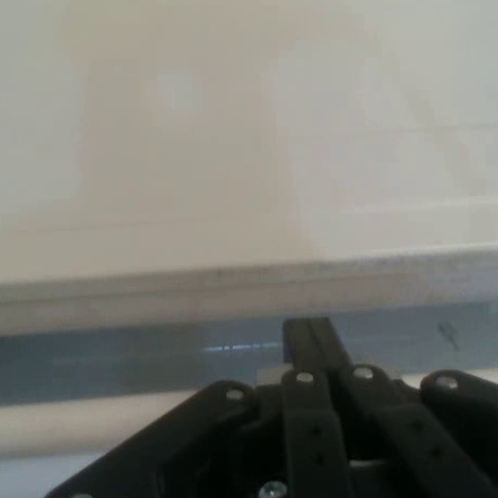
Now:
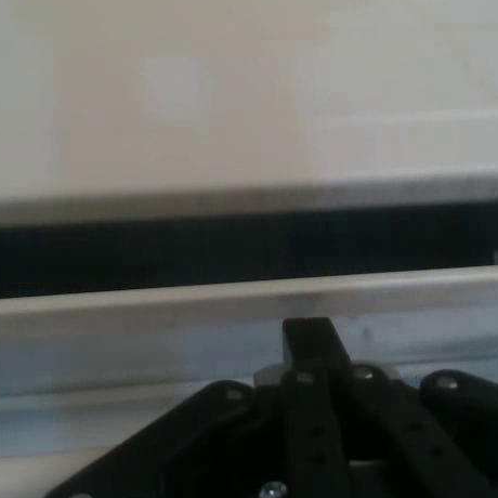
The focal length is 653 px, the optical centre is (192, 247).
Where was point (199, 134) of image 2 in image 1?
[215, 226]
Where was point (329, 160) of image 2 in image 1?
[316, 245]
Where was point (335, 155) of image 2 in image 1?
[320, 241]
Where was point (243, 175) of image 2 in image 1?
[249, 258]
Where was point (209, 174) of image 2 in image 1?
[223, 258]
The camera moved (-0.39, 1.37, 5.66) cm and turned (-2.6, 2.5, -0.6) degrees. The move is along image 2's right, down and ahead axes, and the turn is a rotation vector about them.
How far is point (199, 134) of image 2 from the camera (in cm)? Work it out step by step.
Same point in image 1: (215, 226)
Lens distortion: small
Without the rotation = (215, 226) rotated by (2.6, -2.5, 0.6) degrees = (187, 196)
Shift in y = 196 - 134 = 62 px
Pixels from centre = 196 - 247 = -51 px
Depth = (focal length * move down - pixels from centre * move ahead) / shift = (653 * 1.37 - (-51) * 5.66) / 62 = (894.61 - (-288.66)) / 62 = 1183.27 / 62 = 19.1 cm
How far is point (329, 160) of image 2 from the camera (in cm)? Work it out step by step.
Same point in image 1: (316, 245)
Lens distortion: small
Without the rotation = (316, 245) rotated by (2.6, -2.5, 0.6) degrees = (287, 217)
Shift in y = 217 - 160 = 57 px
Pixels from centre = 217 - 247 = -30 px
Depth = (focal length * move down - pixels from centre * move ahead) / shift = (653 * 1.37 - (-30) * 5.66) / 57 = (894.61 - (-169.8)) / 57 = 1064.41 / 57 = 18.7 cm
